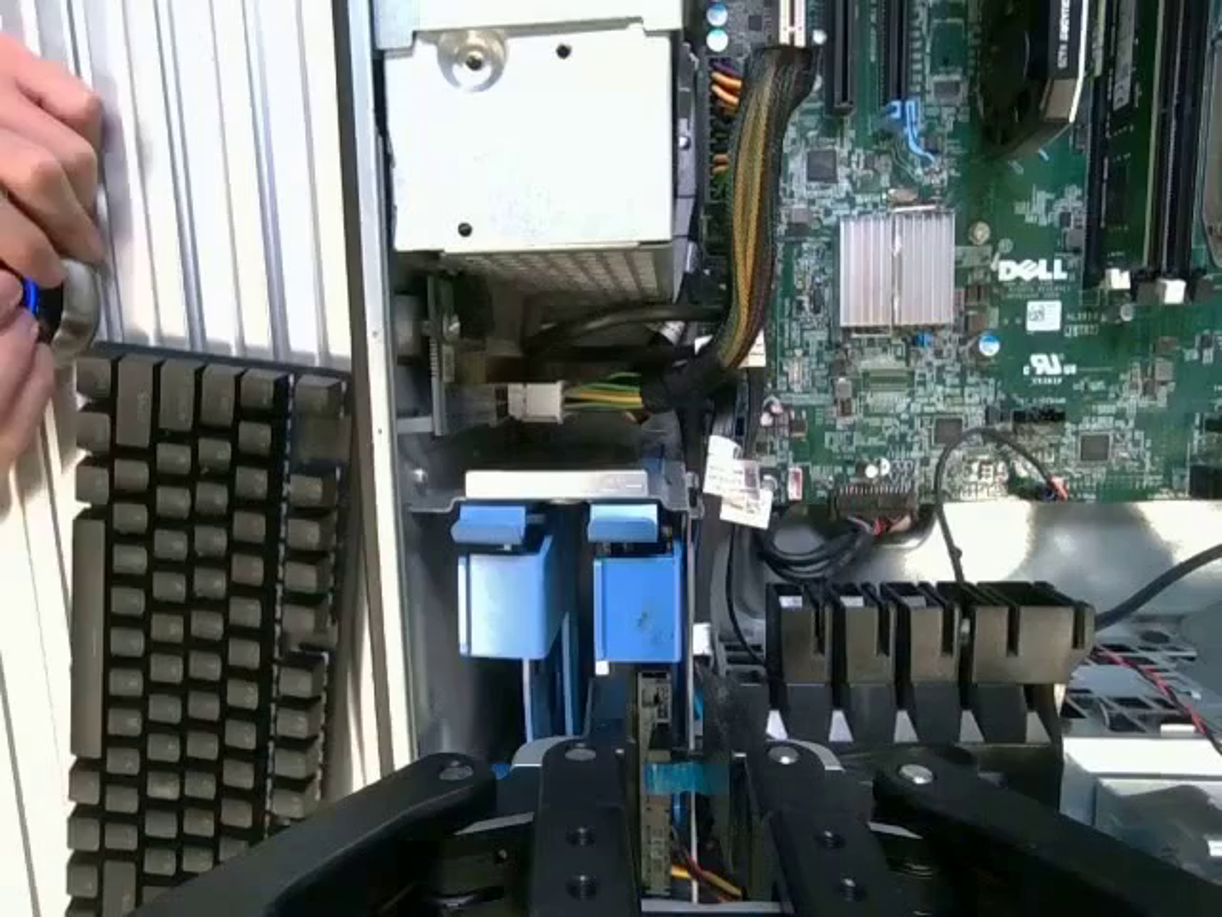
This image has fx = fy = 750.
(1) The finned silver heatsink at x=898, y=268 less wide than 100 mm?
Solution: Yes
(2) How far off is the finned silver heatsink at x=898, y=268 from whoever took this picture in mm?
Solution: The finned silver heatsink at x=898, y=268 sits about 294 mm away.
